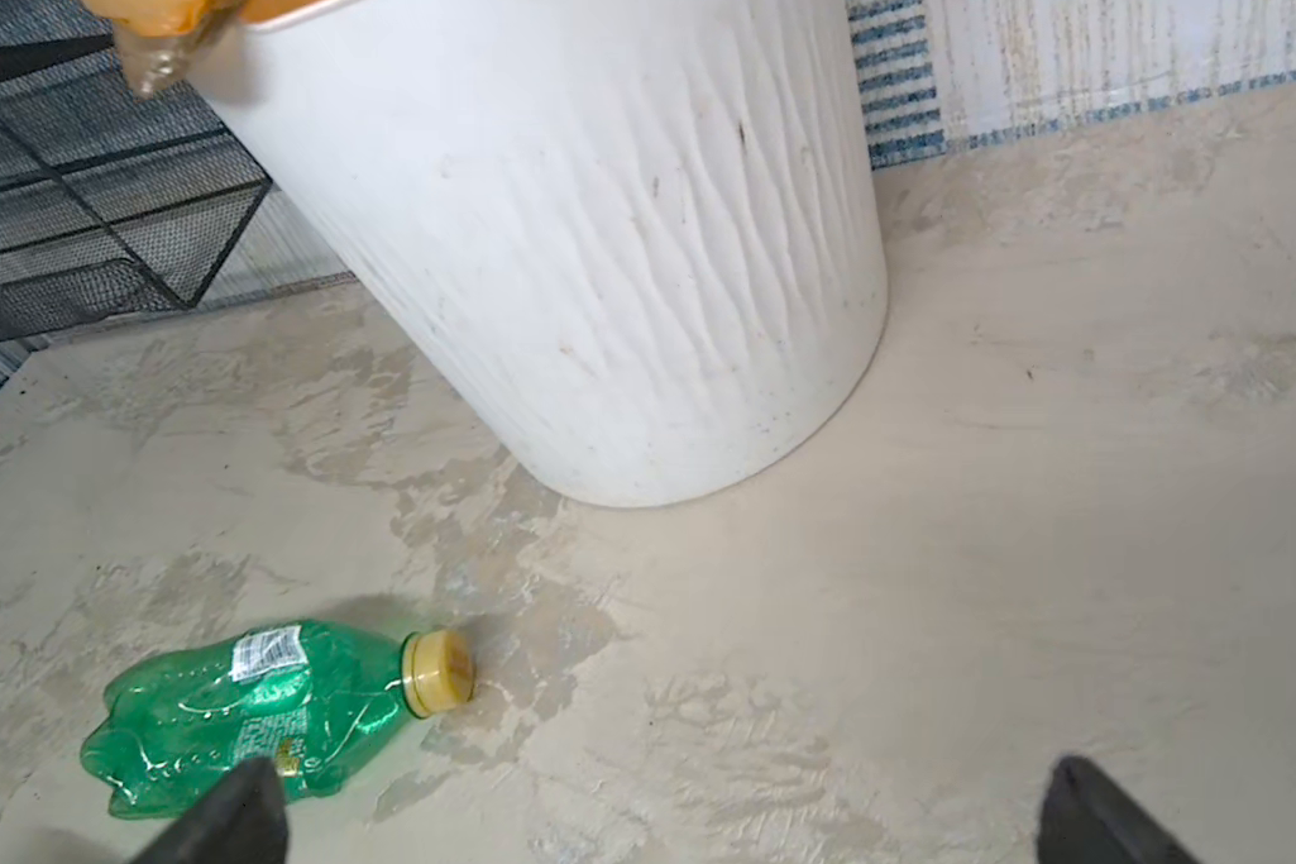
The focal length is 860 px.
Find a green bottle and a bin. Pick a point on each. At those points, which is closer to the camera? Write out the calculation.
Green bottle: at (304, 693), depth ≈ 35.1 cm
Bin: at (556, 129), depth ≈ 25.5 cm
Compare the depths: 25.5 < 35.1
Closer to the camera: bin
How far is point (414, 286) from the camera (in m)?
0.310
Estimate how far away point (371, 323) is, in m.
0.592
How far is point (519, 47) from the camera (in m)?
0.235
